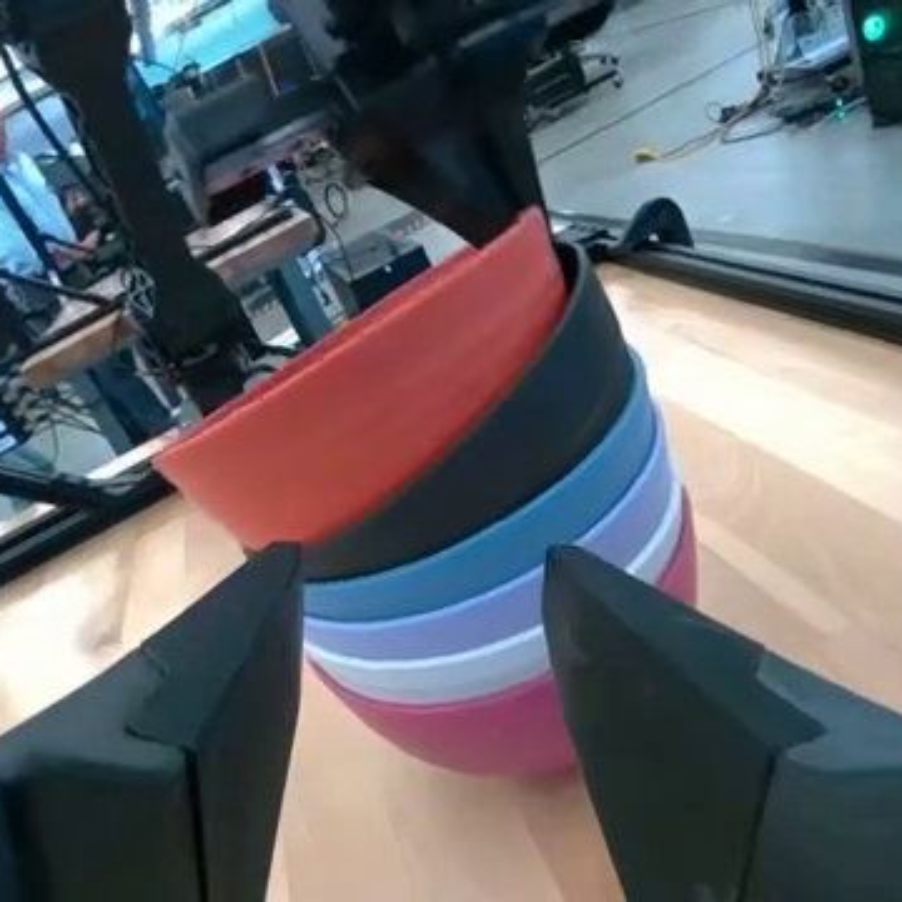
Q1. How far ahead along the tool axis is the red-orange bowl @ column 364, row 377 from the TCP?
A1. Looking down the gripper's axis, the fingertips are behind the red-orange bowl @ column 364, row 377 by 9.7 cm.

